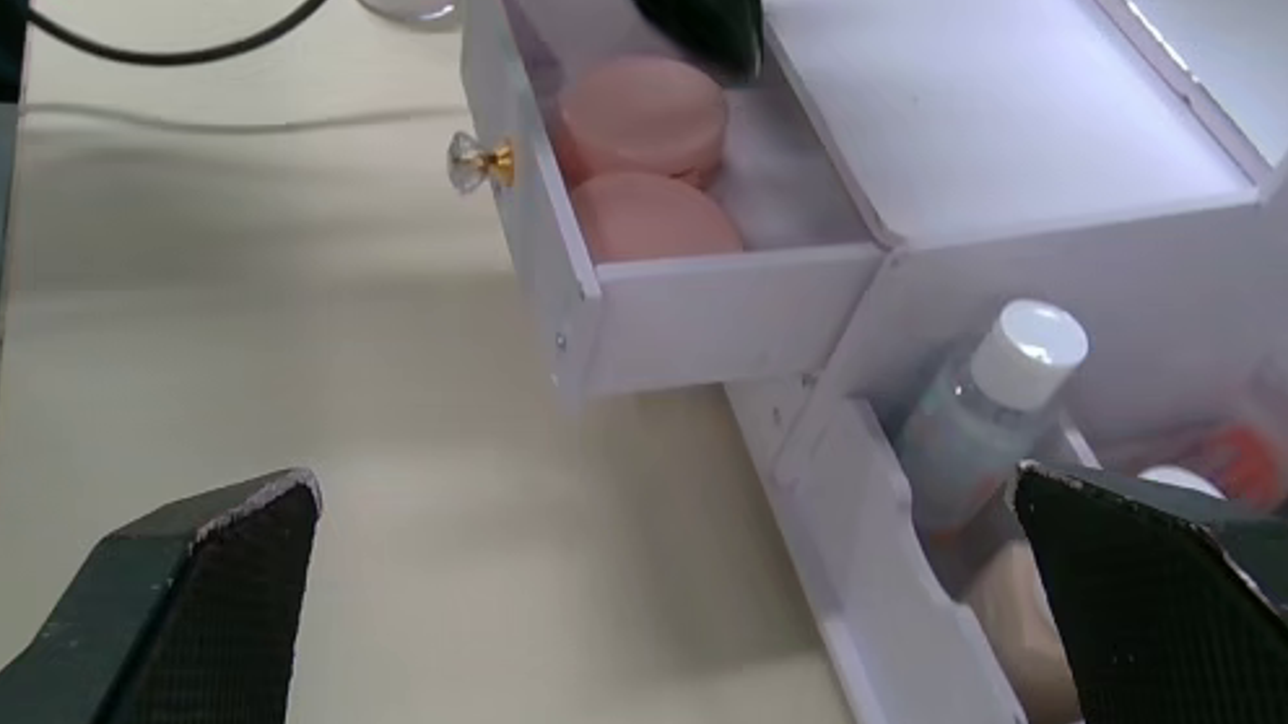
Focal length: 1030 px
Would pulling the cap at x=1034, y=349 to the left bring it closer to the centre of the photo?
yes
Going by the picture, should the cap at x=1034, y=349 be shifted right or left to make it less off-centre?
left
